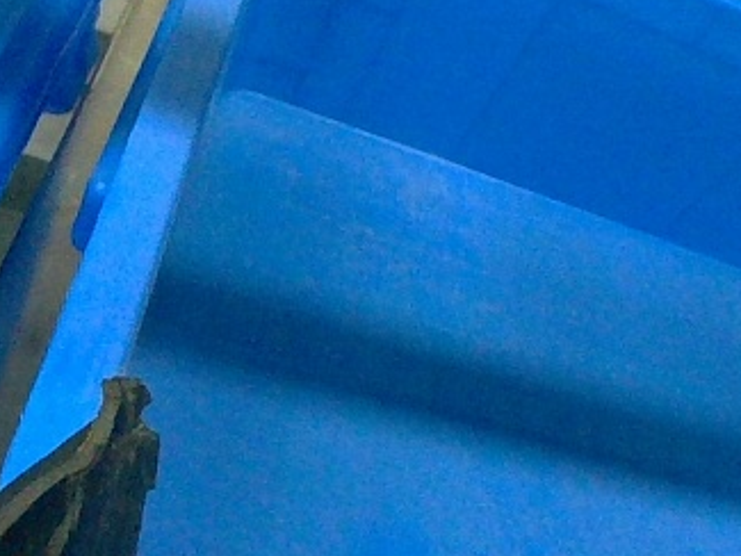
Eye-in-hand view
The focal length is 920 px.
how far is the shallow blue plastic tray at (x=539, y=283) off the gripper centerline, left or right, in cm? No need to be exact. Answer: My estimate is 4 centimeters to the right.
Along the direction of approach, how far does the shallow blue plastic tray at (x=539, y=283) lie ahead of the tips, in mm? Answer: Close to 332 millimeters.
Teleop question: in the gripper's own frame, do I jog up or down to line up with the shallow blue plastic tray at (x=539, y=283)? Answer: You'd move down.
